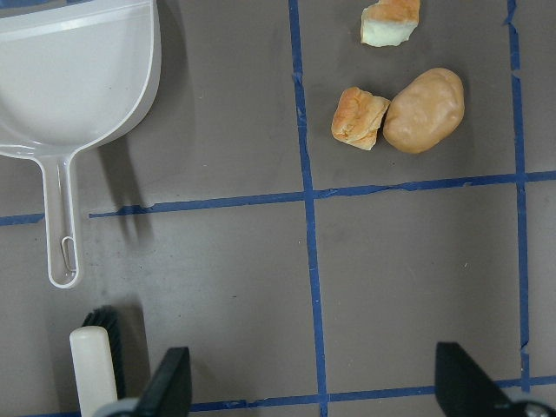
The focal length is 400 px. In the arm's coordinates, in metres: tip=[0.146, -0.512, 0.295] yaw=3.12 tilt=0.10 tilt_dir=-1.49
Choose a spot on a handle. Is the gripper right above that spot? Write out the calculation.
Handle: at (61, 206)
Where the gripper would land: (294, 255)
Offset right in the image ≈ -0.222 m
Offset up in the image ≈ 0.062 m
Image right, in the arm's axes = (cos(yaw), sin(yaw)) = (cos(3.12), sin(3.12)) = (-1.000, 0.022)
Image up, in the arm's axes = (-sin(yaw), cos(yaw)) = (-0.022, -1.000)
Move = offset right · image right + offset up · image up = -0.222 · (-1.000, 0.022) + 0.062 · (-0.022, -1.000) = (0.221, -0.067) m
New position = tip + move = (0.146, -0.512) + (0.221, -0.067) = (0.367, -0.579) m
Length of the move = √(0.221² + (-0.067)²) = 0.231 m
Lined up (within 0.02 m)? 0.231 ≥ 0.02, so no
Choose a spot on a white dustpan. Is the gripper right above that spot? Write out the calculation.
White dustpan: at (80, 64)
Where the gripper would land: (294, 255)
Offset right in the image ≈ -0.230 m
Offset up in the image ≈ 0.217 m
Image right, in the arm's axes = (cos(yaw), sin(yaw)) = (cos(3.12), sin(3.12)) = (-1.000, 0.022)
Image up, in the arm's axes = (-sin(yaw), cos(yaw)) = (-0.022, -1.000)
Move = offset right · image right + offset up · image up = -0.230 · (-1.000, 0.022) + 0.217 · (-0.022, -1.000) = (0.225, -0.222) m
New position = tip + move = (0.146, -0.512) + (0.225, -0.222) = (0.371, -0.734) m
Length of the move = √(0.225² + (-0.222)²) = 0.316 m
Lined up (within 0.02 m)? 0.316 ≥ 0.02, so no
